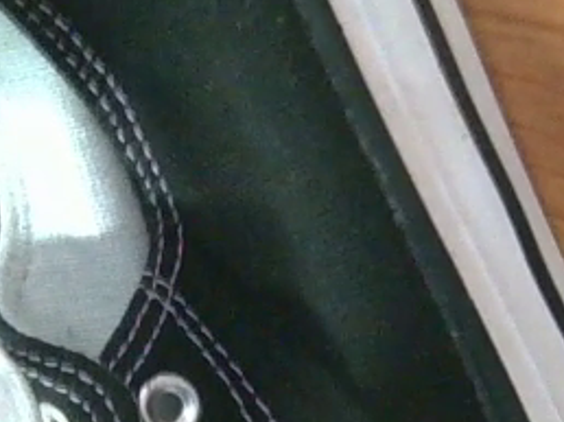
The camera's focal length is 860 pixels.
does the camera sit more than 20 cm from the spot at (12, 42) No
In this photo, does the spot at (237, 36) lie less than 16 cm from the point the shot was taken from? Yes
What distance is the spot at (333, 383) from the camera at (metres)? It's about 0.111 m away.
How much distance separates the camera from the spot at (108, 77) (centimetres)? It's 12.6 cm away.
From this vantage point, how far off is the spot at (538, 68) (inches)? Its depth is about 4.5 in.
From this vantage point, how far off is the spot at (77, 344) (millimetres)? It's about 123 mm away.
